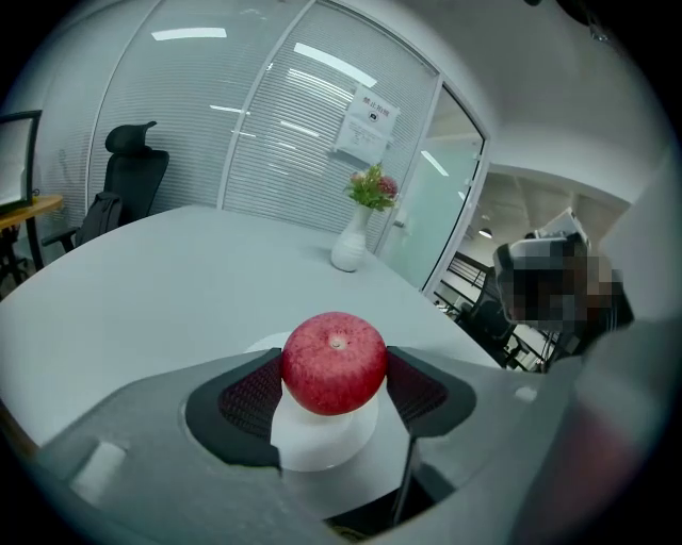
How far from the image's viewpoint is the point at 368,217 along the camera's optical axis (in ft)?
1.515

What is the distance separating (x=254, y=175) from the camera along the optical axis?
0.747m

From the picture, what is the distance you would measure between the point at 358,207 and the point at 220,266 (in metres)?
0.385

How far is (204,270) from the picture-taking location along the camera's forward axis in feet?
0.875

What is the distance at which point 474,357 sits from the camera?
0.278m

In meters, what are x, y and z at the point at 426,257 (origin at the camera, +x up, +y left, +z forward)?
(0.158, -0.976, 1.681)

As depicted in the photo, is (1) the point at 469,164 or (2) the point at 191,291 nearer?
(2) the point at 191,291

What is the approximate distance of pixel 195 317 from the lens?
17.4 cm

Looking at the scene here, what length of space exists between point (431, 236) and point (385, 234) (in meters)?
0.742

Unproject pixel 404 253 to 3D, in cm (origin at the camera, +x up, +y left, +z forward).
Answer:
(18.0, -67.1, 160.7)

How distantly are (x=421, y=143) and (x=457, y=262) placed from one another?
1.553 m

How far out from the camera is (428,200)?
4.506 ft

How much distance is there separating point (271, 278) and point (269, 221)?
1.909 ft

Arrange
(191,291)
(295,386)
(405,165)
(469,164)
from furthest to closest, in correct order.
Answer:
1. (469,164)
2. (405,165)
3. (191,291)
4. (295,386)

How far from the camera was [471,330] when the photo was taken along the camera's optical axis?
1.004 meters

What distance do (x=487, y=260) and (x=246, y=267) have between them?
195.38 inches

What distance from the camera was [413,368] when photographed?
0.203 feet

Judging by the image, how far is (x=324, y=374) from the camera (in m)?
0.073

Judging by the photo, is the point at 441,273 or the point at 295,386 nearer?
the point at 295,386

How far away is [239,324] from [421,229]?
1.702 metres

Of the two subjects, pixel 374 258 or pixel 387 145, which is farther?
pixel 387 145

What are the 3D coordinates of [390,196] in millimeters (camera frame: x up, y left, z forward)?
(208, -140, 413)

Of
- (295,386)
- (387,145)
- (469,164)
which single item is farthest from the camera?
(469,164)
